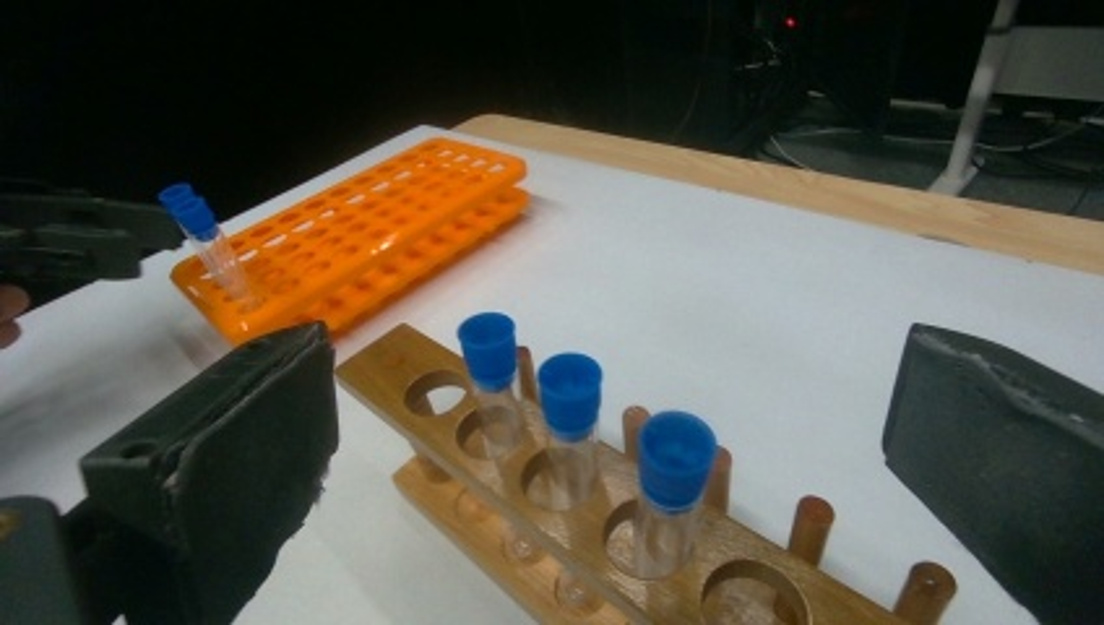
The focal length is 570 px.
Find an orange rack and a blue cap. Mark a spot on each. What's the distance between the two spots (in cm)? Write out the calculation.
Orange rack: pixel (347, 248), depth ≈ 37.8 cm
Blue cap: pixel (568, 376), depth ≈ 14.4 cm
Gap in the image plane ≈ 15.2 cm
Depth gap = 37.8 − 14.4 = 23.4 cm
Total distance = √(gap in the image plane² + depth gap²) = √(15.2² + 23.4²) = 27.9 cm
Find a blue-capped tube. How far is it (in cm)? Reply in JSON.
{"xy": [675, 436], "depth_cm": 12.4}
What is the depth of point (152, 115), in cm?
88.3
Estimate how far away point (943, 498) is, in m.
0.07
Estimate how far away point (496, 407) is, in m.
0.17
